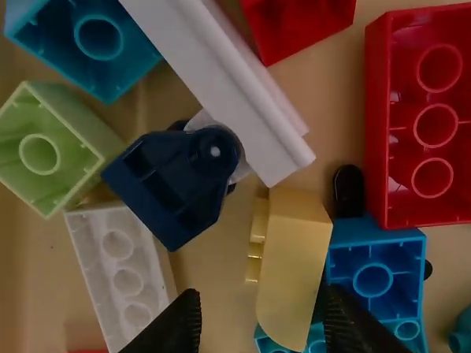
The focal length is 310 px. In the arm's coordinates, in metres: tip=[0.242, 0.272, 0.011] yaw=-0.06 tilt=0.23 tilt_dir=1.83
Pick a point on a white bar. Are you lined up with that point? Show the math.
White bar: pixel (228, 87)
Going straight down, the gripper lands at: (262, 286)
Offset right in the image ≈ -0.008 m
Offset up in the image ≈ 0.063 m
Image right, in the arm's axes = (cos(yaw), sin(yaw)) = (cos(-0.06), sin(-0.06)) = (0.998, -0.060)
Image up, in the arm's axes = (-sin(yaw), cos(yaw)) = (0.060, 0.998)
Move = offset right × image right + offset up × image up = -0.008 × (0.998, -0.060) + 0.063 × (0.060, 0.998) = (-0.004, 0.063) m
Goal = tip + move = (0.242, 0.272) + (-0.004, 0.063) = (0.238, 0.335) m
Distance to move = √((-0.004)² + 0.063²) = 0.063 m
Lined up (within 0.02 m)? 0.063 ≥ 0.02, so no
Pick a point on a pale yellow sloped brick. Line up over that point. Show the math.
Pale yellow sloped brick: pixel (296, 255)
Going straight down, the gripper lands at: (262, 286)
Offset right in the image ≈ 0.011 m
Offset up in the image ≈ 0.012 m
Image right, in the arm's axes = (cos(yaw), sin(yaw)) = (cos(-0.06), sin(-0.06)) = (0.998, -0.060)
Image up, in the arm's axes = (-sin(yaw), cos(yaw)) = (0.060, 0.998)
Move = offset right × image right + offset up × image up = 0.011 × (0.998, -0.060) + 0.012 × (0.060, 0.998) = (0.012, 0.011) m
Goal = tip + move = (0.242, 0.272) + (0.012, 0.011) = (0.254, 0.283) m
Distance to move = √(0.012² + 0.011²) = 0.016 m
Lined up before the move (within 0.02 m)? 0.016 < 0.02, so yes
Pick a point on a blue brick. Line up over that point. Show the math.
Blue brick: pixel (374, 276)
Going straight down, the gripper lands at: (262, 286)
Offset right in the image ≈ 0.040 m
Offset up in the image ≈ -0.002 m
Image right, in the arm's axes = (cos(yaw), sin(yaw)) = (cos(-0.06), sin(-0.06)) = (0.998, -0.060)
Image up, in the arm's axes = (-sin(yaw), cos(yaw)) = (0.060, 0.998)
Move = offset right × image right + offset up × image up = 0.040 × (0.998, -0.060) + (-0.002) × (0.060, 0.998) = (0.040, -0.004) m
Goal = tip + move = (0.242, 0.272) + (0.040, -0.004) = (0.282, 0.268) m
Distance to move = √(0.040² + (-0.004)²) = 0.040 m
Lined up before the move (within 0.02 m)? 0.040 ≥ 0.02, so no
